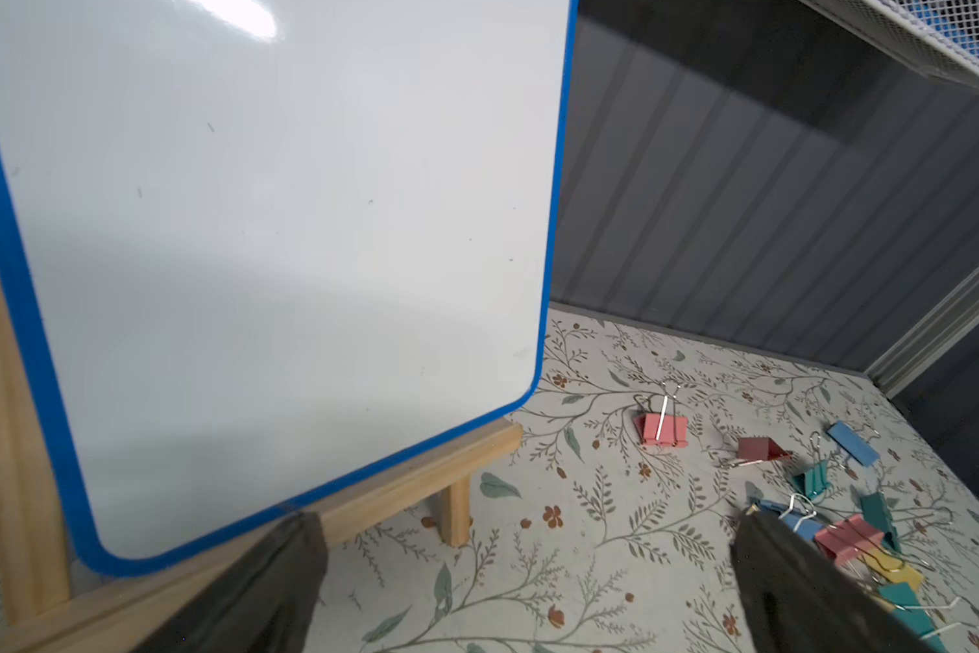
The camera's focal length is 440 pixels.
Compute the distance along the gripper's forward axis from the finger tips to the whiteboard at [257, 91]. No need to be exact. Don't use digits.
Ninety-three millimetres
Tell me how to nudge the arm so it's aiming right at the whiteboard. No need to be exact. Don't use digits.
Eighty-seven millimetres left; seventy-seven millimetres up
